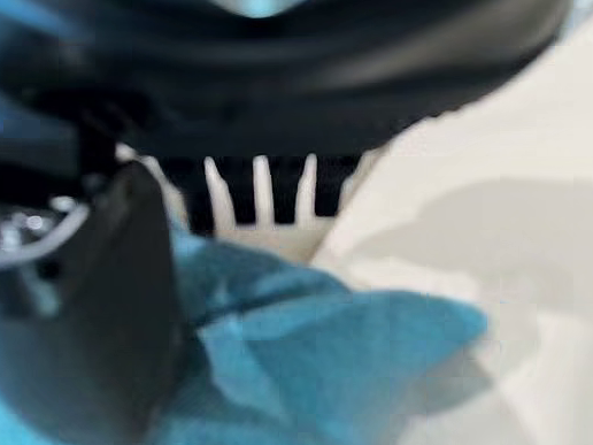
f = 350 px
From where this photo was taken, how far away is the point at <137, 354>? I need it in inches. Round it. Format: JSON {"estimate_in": 3}
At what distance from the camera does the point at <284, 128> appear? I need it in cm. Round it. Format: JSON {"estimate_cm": 7}
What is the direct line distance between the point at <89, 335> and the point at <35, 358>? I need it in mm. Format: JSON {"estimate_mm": 10}
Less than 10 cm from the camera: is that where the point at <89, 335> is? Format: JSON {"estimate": true}
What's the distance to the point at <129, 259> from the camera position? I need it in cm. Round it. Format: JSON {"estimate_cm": 7}
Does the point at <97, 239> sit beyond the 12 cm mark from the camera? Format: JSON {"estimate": false}
